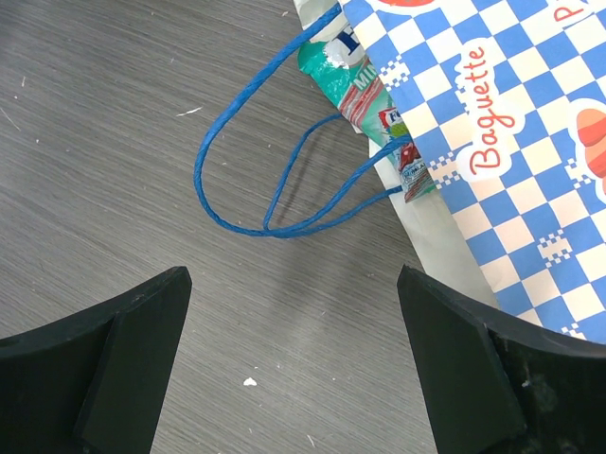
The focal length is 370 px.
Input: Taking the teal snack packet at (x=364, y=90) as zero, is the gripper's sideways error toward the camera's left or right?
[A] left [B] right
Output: A
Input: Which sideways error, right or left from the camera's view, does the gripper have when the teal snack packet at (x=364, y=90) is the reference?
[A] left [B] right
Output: A
